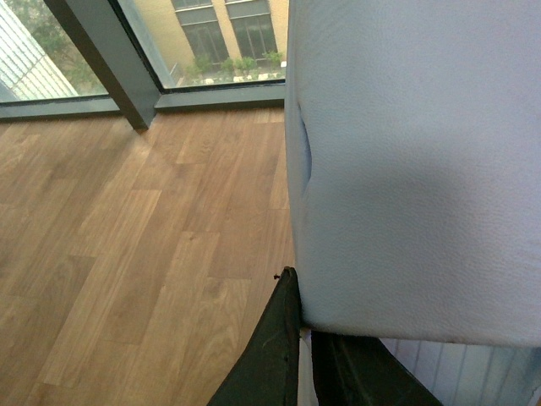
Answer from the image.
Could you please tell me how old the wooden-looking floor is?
I'm sorry, but the floor's age can't be told from a photo.
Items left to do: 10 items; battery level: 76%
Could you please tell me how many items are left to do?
There are 10 items left to do.
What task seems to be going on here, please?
Possibly handling a pale, padded-looking object
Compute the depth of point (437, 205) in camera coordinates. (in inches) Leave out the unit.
2.5
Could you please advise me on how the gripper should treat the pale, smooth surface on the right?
Please touch it gently and keep the dark gripper tips from scratching or snagging it.
